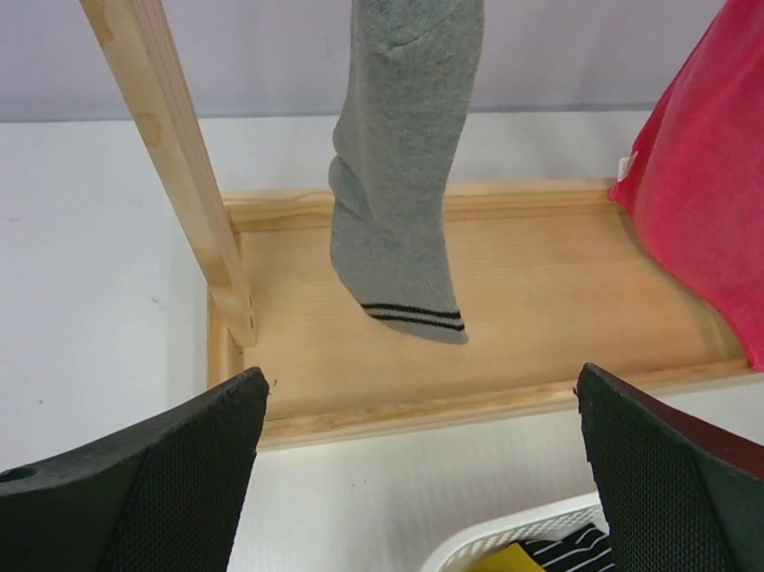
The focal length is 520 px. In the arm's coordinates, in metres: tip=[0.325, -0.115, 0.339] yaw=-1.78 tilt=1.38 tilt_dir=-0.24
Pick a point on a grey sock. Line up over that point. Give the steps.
Grey sock: pixel (414, 36)
Going straight down, the gripper lands at: (360, 518)
Gap right in the image ≈ -0.006 m, ignoring height (the point only appears right of the landing spot because of the viewpoint)
Gap up in the image ≈ 0.118 m
Image right, in the arm's axes = (cos(yaw), sin(yaw)) = (cos(-1.78), sin(-1.78)) = (-0.208, -0.978)
Image up, in the arm's axes = (-sin(yaw), cos(yaw)) = (0.978, -0.208)
Move = gap right × image right + gap up × image up = -0.006 × (-0.208, -0.978) + 0.118 × (0.978, -0.208) = (0.117, -0.019) m
Goal = tip + move = (0.325, -0.115) + (0.117, -0.019) = (0.442, -0.134) m
Length of the move = √(0.117² + (-0.019)²) = 0.119 m
Lined up before the move (within 0.02 m)? 0.119 ≥ 0.02, so no
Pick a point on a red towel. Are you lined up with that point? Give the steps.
Red towel: pixel (731, 188)
Going straight down, the gripper lands at: (360, 518)
Gap right in the image ≈ 0.302 m
Gap up in the image ≈ 0.257 m
Image right, in the arm's axes = (cos(yaw), sin(yaw)) = (cos(-1.78), sin(-1.78)) = (-0.208, -0.978)
Image up, in the arm's axes = (-sin(yaw), cos(yaw)) = (0.978, -0.208)
Move = gap right × image right + gap up × image up = 0.302 × (-0.208, -0.978) + 0.257 × (0.978, -0.208) = (0.189, -0.349) m
Goal = tip + move = (0.325, -0.115) + (0.189, -0.349) = (0.514, -0.464) m
Length of the move = √(0.189² + (-0.349)²) = 0.397 m
Lined up (within 0.02 m)? 0.397 ≥ 0.02, so no
